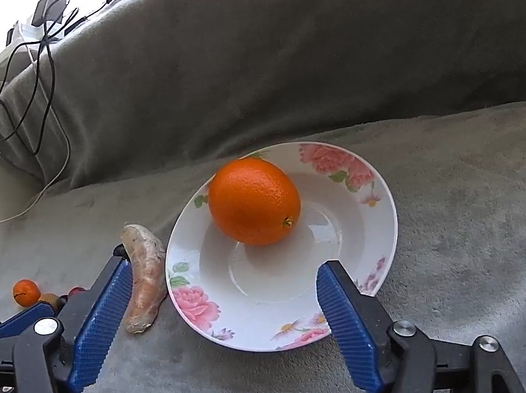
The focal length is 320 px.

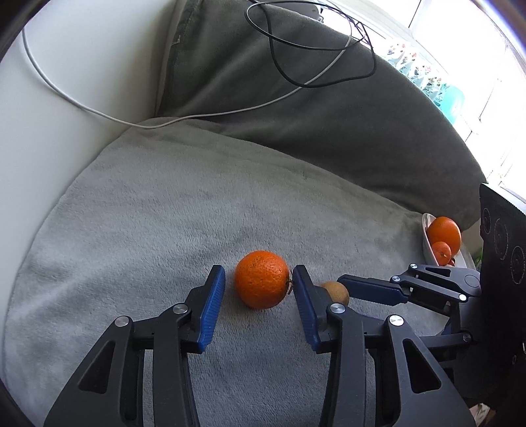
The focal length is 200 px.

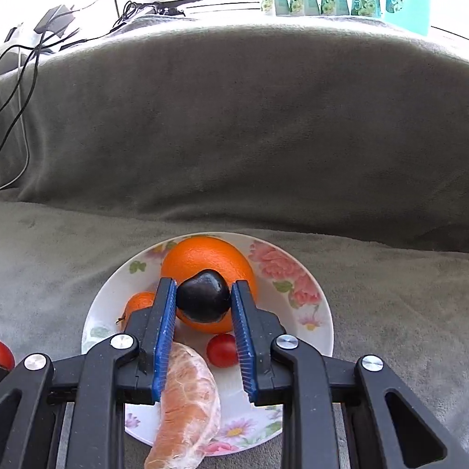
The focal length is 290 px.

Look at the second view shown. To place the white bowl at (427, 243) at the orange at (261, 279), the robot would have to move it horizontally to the left in the image.
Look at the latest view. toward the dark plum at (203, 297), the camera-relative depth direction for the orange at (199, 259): closer
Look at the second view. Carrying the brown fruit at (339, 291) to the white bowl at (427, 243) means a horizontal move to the right in the frame.
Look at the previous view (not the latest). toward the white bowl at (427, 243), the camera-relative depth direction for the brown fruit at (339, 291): farther
